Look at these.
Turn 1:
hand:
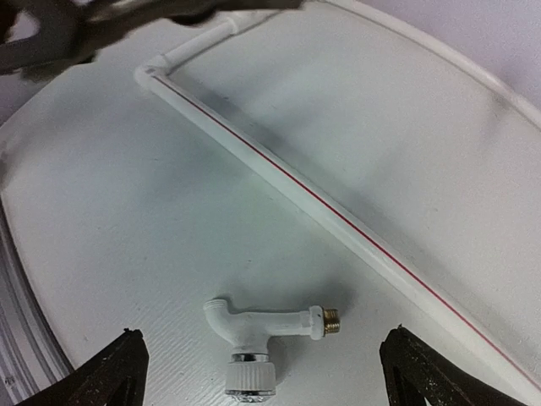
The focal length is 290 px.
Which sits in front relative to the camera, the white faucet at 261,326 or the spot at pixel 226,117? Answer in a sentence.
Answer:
The white faucet at 261,326 sits closer.
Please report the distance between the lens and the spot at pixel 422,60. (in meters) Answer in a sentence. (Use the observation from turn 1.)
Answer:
The spot at pixel 422,60 sits about 0.383 meters away.
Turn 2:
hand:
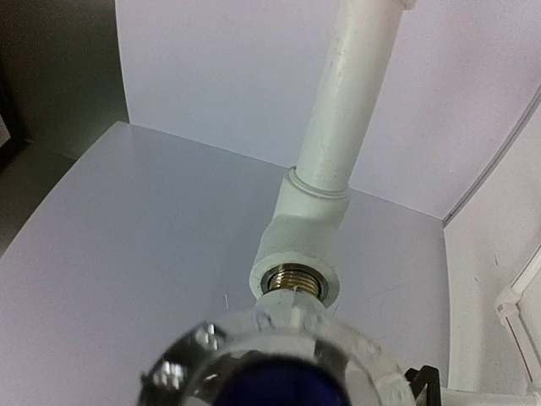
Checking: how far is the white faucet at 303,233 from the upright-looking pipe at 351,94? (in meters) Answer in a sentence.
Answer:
The distance is about 0.065 meters.
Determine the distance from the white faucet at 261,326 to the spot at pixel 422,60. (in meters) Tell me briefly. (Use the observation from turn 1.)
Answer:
Best guess: 0.448 meters.
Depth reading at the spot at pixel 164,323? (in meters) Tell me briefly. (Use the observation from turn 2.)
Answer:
Looks like 0.456 meters.
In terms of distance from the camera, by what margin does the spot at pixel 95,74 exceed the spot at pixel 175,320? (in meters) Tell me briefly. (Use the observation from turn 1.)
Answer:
0.170 meters behind.
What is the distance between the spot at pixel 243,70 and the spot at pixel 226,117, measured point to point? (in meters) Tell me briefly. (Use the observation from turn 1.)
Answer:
Best guess: 0.092 meters.
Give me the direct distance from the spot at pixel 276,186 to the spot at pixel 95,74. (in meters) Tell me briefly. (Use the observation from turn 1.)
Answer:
Around 0.383 meters, point to point.
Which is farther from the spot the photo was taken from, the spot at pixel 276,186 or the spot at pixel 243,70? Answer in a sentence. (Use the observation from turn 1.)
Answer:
The spot at pixel 243,70 is the farther one.
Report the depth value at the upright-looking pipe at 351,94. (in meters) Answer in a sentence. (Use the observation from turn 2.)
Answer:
Its depth is about 0.117 meters.
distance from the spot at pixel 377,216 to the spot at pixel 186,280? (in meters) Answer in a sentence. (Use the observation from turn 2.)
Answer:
That's roughly 0.456 meters.
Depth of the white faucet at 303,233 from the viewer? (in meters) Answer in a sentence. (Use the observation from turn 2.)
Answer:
It's roughly 0.129 meters from the lens.
